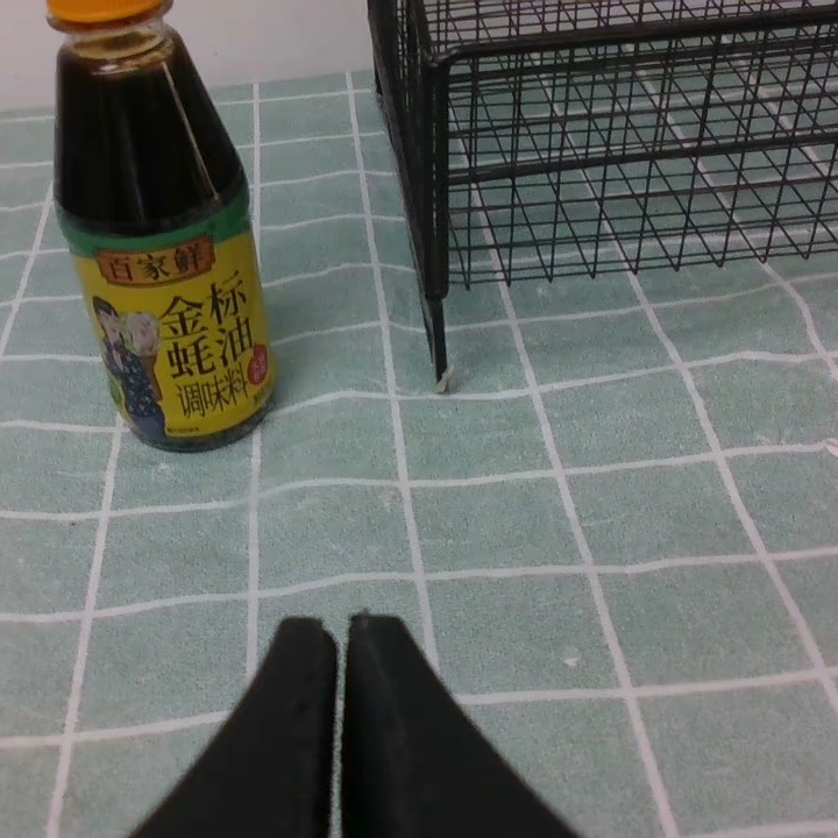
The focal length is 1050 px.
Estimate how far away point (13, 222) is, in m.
0.462
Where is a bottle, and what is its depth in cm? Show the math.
Position in the image: (167, 269)
Opposite edges: (63, 233), (249, 207)
Apparent size = √((249 - 63)² + (233 - 207)²) = 188 px
Real size ≈ 5.2 cm
Distance from the camera = focal length · real size / apparent size = 1050 · 5.2 / 188 = 29.0 cm
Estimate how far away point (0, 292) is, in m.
0.421
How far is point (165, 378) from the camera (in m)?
0.316
